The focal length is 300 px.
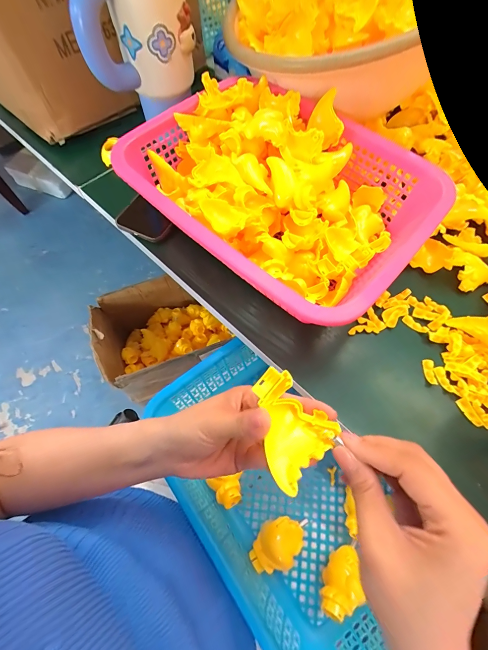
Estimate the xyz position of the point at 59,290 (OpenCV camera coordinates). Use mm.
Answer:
(-853, -160, 1384)

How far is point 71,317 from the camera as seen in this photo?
4.243 feet

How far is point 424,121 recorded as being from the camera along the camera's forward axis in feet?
1.732

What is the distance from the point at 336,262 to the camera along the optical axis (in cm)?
35.7

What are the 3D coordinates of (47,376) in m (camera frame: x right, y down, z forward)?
(-0.755, 0.200, 1.151)

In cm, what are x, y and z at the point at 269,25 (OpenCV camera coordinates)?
(3.6, -41.8, 41.6)

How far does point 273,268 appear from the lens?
1.090ft

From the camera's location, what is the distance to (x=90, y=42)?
445 mm

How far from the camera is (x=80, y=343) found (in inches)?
47.55

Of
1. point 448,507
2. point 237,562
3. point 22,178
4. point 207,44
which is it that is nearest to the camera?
point 448,507

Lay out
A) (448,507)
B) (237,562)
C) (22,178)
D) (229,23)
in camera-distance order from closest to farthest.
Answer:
1. (448,507)
2. (237,562)
3. (229,23)
4. (22,178)

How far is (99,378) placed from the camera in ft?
3.783

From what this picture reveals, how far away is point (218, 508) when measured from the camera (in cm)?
38.0

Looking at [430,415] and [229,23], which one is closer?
[430,415]

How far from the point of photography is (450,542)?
15.1 cm

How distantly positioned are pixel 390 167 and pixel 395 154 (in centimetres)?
1.7

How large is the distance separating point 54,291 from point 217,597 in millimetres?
1463

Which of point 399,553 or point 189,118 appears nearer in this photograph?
point 399,553

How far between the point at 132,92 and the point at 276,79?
0.874 feet

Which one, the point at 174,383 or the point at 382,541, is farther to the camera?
the point at 174,383

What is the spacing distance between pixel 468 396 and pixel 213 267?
1.132 feet

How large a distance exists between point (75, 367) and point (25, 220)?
0.950m

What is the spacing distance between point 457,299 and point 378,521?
331 mm
